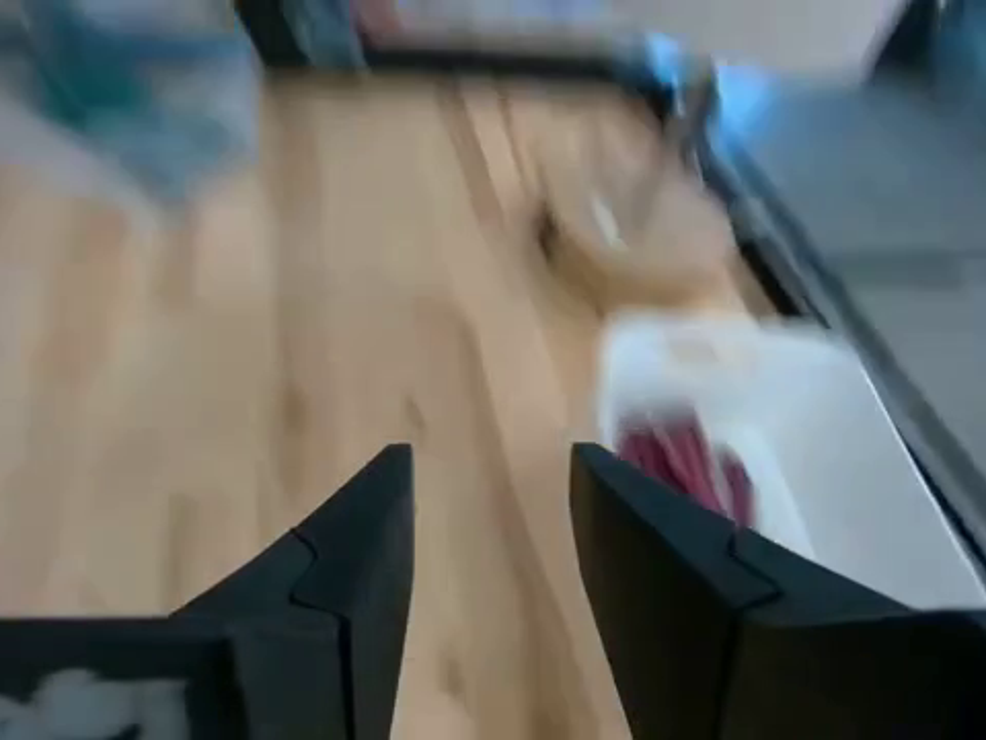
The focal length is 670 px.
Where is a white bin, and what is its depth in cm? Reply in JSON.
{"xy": [773, 383], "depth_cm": 37.6}
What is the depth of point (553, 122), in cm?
60.7
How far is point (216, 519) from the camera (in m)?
0.33
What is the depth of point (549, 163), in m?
0.57
